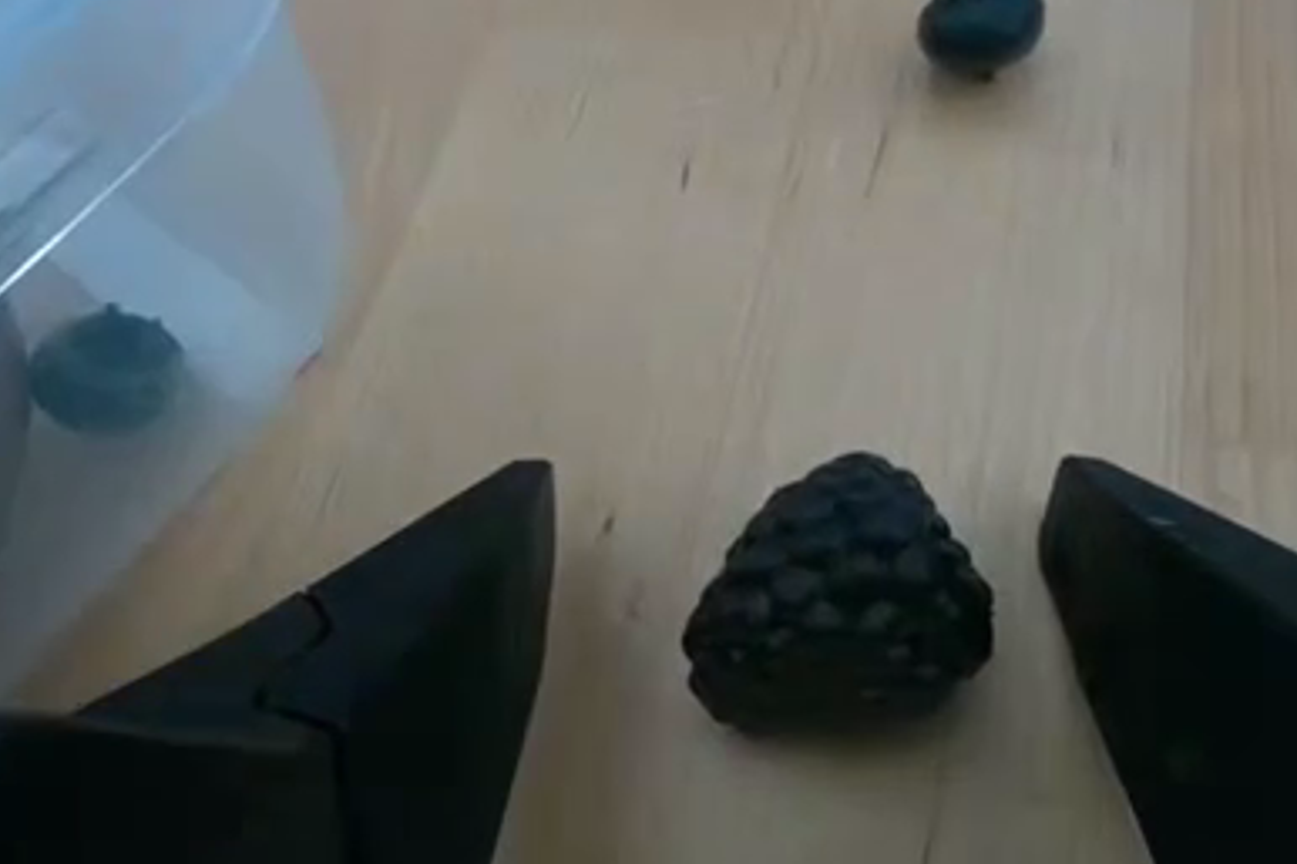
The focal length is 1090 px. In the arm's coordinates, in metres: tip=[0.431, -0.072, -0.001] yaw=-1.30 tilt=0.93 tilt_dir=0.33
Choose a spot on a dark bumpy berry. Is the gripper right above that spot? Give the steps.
Dark bumpy berry: pixel (841, 593)
Where the gripper would land: (783, 516)
Gap right in the image ≈ 0.005 m
Gap up in the image ≈ -0.012 m
Image right, in the arm's axes = (cos(yaw), sin(yaw)) = (cos(-1.30), sin(-1.30)) = (0.267, -0.964)
Image up, in the arm's axes = (-sin(yaw), cos(yaw)) = (0.964, 0.267)
Move = gap right × image right + gap up × image up = 0.005 × (0.267, -0.964) + (-0.012) × (0.964, 0.267) = (-0.010, -0.008) m
Target = tip + move = (0.431, -0.072) + (-0.010, -0.008) = (0.421, -0.080) m
Distance to move = √((-0.010)² + (-0.008)²) = 0.013 m
Lined up (within 0.02 m)? 0.013 < 0.02, so yes
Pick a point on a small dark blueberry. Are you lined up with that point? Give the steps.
Small dark blueberry: pixel (976, 15)
Where the gripper would land: (783, 516)
Gap right in the image ≈ 0.027 m
Gap up in the image ≈ 0.061 m
Image right, in the arm's axes = (cos(yaw), sin(yaw)) = (cos(-1.30), sin(-1.30)) = (0.267, -0.964)
Image up, in the arm's axes = (-sin(yaw), cos(yaw)) = (0.964, 0.267)
Move = gap right × image right + gap up × image up = 0.027 × (0.267, -0.964) + 0.061 × (0.964, 0.267) = (0.066, -0.010) m
Target = tip + move = (0.431, -0.072) + (0.066, -0.010) = (0.497, -0.082) m
Distance to move = √(0.066² + (-0.010)²) = 0.067 m
Lined up (within 0.02 m)? 0.067 ≥ 0.02, so no
